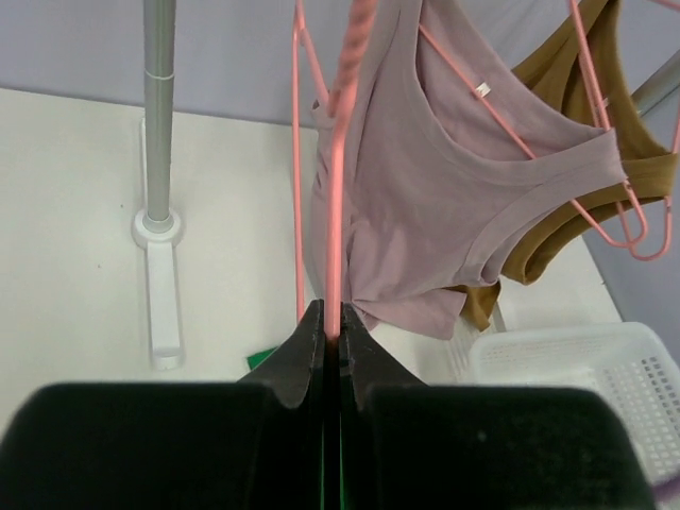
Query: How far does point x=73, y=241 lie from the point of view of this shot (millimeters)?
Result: 505 millimeters
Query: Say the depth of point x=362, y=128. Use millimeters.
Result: 530 millimeters
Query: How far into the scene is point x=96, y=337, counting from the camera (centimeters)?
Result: 46.3 centimeters
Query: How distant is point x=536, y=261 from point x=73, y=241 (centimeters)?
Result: 57.5 centimeters
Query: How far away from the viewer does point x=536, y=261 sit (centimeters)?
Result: 51.8 centimeters
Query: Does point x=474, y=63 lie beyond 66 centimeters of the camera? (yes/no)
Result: no
